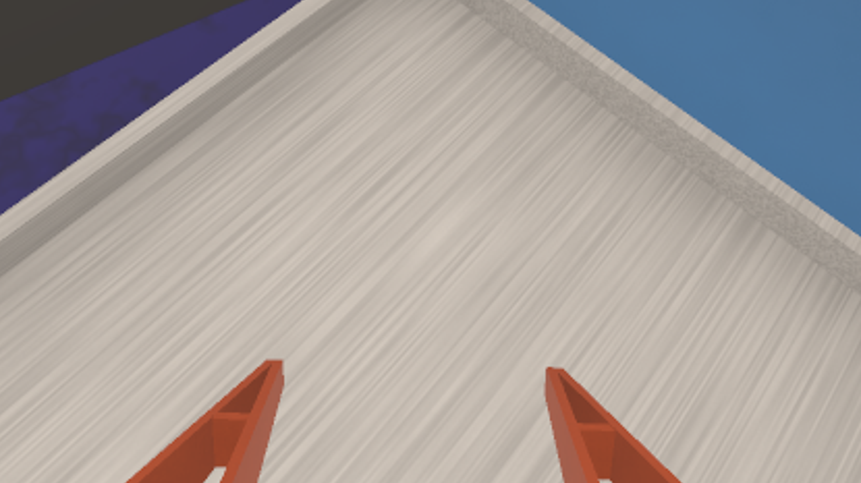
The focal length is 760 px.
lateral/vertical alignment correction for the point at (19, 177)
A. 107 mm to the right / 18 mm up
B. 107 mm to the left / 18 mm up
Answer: B
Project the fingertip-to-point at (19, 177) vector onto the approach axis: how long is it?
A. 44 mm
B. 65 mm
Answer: B
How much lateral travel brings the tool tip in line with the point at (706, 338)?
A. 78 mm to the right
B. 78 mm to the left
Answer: A
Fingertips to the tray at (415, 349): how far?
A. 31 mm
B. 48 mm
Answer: B
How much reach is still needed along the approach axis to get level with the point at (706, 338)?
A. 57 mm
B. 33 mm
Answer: A
